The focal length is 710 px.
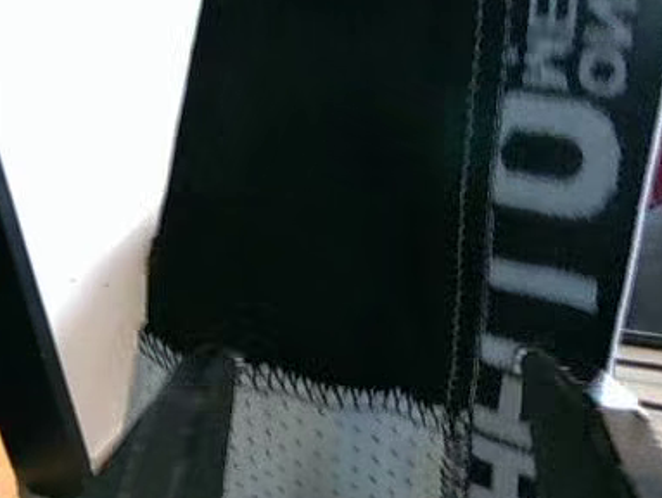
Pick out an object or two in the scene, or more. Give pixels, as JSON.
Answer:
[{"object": "fabric", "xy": [351, 170]}]

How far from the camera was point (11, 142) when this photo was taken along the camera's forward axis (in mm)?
947

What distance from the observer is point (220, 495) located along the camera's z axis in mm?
88

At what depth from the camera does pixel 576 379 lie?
93 mm

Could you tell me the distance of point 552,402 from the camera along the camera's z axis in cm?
9.5

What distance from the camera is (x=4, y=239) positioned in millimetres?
948

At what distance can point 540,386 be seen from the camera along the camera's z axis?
0.330 ft

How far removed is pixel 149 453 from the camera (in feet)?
0.261

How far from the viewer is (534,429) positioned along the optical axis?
0.103 metres
